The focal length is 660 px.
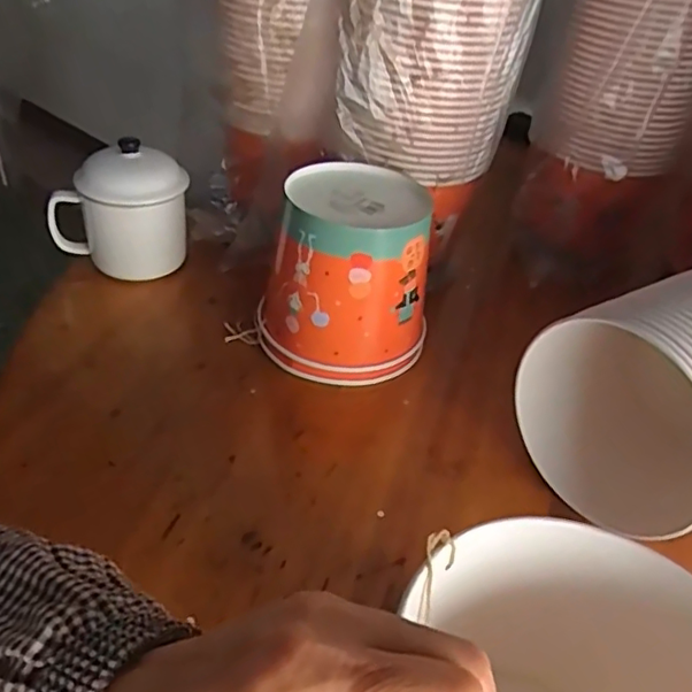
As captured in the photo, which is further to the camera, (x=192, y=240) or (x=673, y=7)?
(x=192, y=240)

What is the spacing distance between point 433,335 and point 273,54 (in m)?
0.326

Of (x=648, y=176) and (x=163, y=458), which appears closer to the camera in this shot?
(x=163, y=458)

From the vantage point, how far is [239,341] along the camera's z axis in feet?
2.089

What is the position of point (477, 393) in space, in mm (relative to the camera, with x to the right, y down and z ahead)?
(124, 45, 621)

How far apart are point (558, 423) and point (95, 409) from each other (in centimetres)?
37.1

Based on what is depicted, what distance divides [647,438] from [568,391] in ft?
0.218

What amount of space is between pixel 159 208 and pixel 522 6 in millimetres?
383

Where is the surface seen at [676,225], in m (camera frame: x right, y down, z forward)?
(0.364, -0.132, 0.729)

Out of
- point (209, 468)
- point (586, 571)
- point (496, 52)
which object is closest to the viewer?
point (586, 571)

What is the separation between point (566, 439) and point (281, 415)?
23.1 centimetres

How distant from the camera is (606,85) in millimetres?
668

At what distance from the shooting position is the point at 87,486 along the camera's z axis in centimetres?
48.0

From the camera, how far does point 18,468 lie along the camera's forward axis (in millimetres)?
492

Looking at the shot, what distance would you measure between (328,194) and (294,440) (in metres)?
0.213

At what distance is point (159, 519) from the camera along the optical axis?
18.51 inches

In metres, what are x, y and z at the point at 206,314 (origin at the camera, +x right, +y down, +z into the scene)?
(-0.143, -0.032, 0.676)

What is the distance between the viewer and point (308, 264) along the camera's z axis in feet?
1.818

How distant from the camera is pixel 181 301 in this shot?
27.47 inches

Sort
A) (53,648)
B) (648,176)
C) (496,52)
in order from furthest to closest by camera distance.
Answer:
(648,176), (496,52), (53,648)

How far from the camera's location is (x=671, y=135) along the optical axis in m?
0.703

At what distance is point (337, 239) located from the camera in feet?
1.763

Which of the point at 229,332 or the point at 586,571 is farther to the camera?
the point at 229,332
